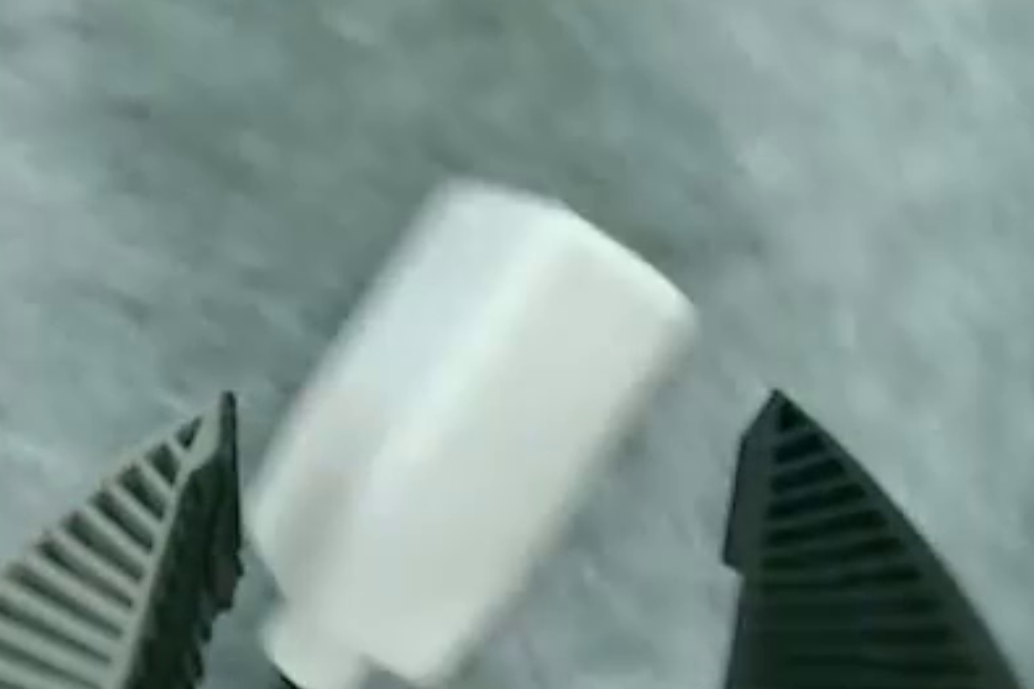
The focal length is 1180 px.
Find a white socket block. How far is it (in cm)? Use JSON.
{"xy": [511, 336], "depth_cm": 12.3}
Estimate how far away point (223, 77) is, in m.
0.14
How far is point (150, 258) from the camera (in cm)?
13.7
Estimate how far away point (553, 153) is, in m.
0.15
